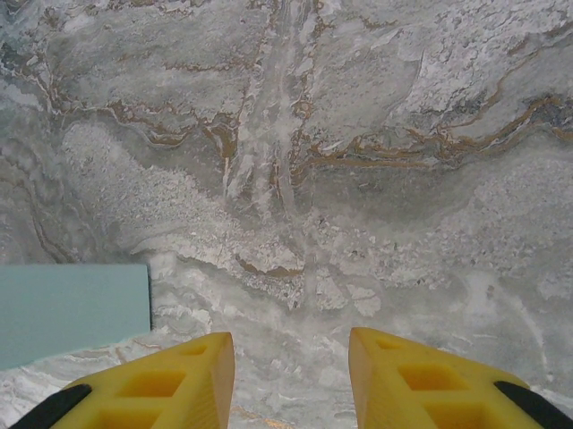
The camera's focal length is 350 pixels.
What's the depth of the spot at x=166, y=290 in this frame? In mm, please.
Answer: 208 mm.
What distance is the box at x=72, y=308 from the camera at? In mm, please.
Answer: 170 mm.
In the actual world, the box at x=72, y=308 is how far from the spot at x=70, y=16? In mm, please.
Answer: 263 mm.
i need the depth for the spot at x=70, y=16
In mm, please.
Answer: 296 mm.
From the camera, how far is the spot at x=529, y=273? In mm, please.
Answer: 133 mm.
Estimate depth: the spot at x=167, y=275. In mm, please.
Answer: 208 mm.
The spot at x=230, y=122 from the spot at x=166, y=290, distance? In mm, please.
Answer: 106 mm.
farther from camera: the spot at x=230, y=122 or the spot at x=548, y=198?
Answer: The spot at x=230, y=122.
